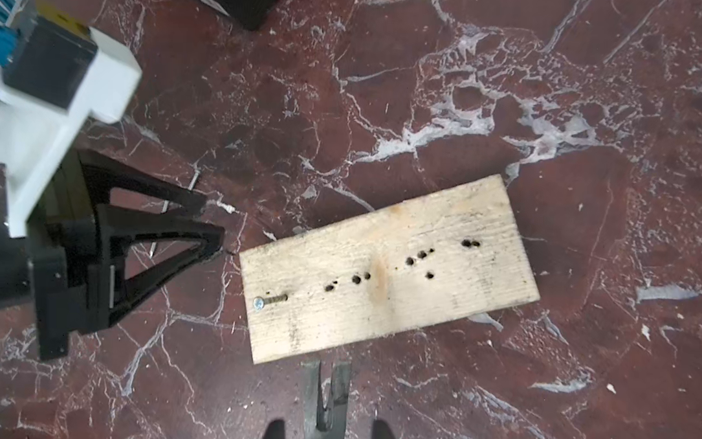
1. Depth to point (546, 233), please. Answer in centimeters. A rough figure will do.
32cm.
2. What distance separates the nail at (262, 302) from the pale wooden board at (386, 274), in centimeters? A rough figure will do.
About 10cm, straight-line.
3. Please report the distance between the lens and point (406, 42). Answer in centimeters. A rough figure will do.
It's roughly 37cm from the lens.
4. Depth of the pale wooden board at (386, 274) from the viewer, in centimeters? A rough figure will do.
Roughly 31cm from the viewpoint.
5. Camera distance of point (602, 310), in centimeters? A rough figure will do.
It's 30cm away.
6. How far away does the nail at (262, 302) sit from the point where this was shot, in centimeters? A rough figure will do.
I'd estimate 33cm.
